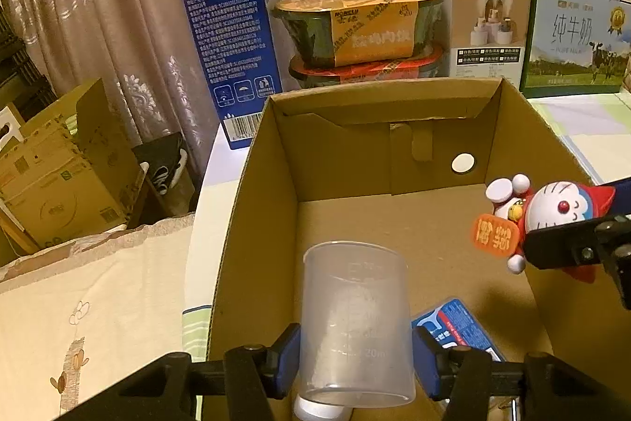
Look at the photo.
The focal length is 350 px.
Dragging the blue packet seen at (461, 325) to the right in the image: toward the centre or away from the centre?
Away from the centre.
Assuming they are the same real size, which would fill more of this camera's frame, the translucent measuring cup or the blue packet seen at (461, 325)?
The translucent measuring cup.
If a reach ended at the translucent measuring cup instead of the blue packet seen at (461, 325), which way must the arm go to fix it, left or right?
Right.
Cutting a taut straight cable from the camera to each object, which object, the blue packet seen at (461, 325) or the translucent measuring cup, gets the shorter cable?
The translucent measuring cup.
